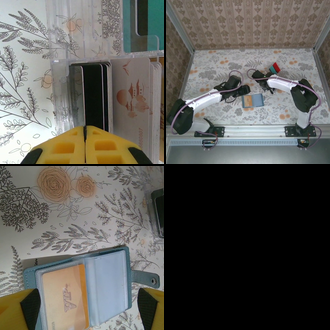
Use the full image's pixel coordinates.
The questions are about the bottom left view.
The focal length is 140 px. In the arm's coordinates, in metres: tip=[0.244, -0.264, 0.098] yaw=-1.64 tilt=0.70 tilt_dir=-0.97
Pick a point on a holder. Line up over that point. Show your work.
Holder: at (110, 286)
Spot straight below the gripper: (52, 273)
Offset right in the picture ≈ 0.083 m
Offset up in the picture ≈ -0.032 m
Picture right, in the arm's axes = (cos(yaw), sin(yaw)) = (cos(-1.64), sin(-1.64)) = (-0.069, -0.998)
Picture up, in the arm's axes = (-sin(yaw), cos(yaw)) = (0.998, -0.069)
Move = offset right × picture right + offset up × picture up = 0.083 × (-0.069, -0.998) + (-0.032) × (0.998, -0.069) = (-0.038, -0.081) m
Goal = tip + move = (0.244, -0.264) + (-0.038, -0.081) = (0.206, -0.345) m
Length of the move = √((-0.038)² + (-0.081)²) = 0.089 m
Lined up already (within 0.02 m)? 0.089 ≥ 0.02, so no
